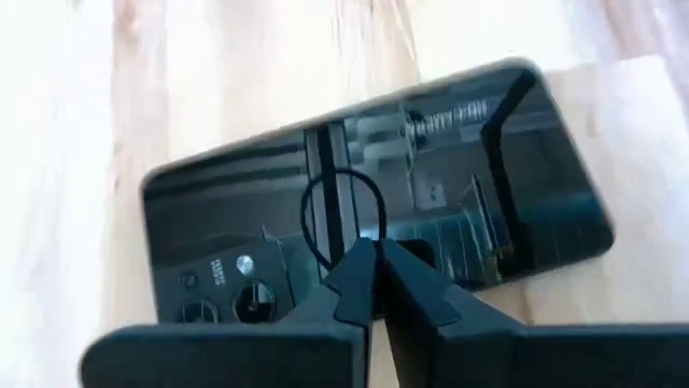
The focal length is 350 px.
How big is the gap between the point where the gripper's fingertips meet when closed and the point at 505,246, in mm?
44

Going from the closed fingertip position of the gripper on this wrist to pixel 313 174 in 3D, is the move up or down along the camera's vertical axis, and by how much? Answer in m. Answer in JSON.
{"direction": "up", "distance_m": 0.028}

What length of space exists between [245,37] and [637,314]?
0.596 ft

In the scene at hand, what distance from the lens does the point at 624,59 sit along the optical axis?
0.434ft

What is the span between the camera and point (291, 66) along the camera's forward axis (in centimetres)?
14.8

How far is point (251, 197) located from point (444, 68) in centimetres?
9.2

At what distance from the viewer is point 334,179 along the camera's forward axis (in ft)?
0.424

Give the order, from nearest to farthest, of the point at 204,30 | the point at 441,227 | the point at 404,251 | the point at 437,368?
the point at 437,368, the point at 404,251, the point at 441,227, the point at 204,30

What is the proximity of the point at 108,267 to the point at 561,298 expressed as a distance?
0.165m

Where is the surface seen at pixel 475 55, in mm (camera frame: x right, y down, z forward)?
(52, -57, 140)

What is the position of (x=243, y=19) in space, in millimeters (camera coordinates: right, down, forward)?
(-47, -81, 158)

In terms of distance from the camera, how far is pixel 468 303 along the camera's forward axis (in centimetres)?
6.6

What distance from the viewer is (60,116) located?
0.498 ft

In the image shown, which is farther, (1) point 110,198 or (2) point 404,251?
(1) point 110,198

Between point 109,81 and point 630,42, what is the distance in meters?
0.219

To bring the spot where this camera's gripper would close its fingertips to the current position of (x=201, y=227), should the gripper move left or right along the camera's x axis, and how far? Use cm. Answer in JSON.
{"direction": "left", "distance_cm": 6.4}

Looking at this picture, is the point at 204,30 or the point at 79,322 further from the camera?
the point at 204,30

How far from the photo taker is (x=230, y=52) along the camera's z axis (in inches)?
6.07

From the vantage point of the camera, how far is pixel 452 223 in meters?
0.120

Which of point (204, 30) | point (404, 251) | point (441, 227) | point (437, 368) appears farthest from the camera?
point (204, 30)

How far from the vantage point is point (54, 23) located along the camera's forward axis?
0.169m

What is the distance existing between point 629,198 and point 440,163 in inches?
2.57

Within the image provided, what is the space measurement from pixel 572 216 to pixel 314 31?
0.409ft

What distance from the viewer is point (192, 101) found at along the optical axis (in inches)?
5.88

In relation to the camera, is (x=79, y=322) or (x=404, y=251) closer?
(x=404, y=251)

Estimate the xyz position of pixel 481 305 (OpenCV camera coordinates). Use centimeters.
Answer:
(2.5, 2.0, 6.5)

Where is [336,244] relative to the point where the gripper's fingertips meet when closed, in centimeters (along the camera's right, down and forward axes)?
(-1.4, -0.3, 1.3)
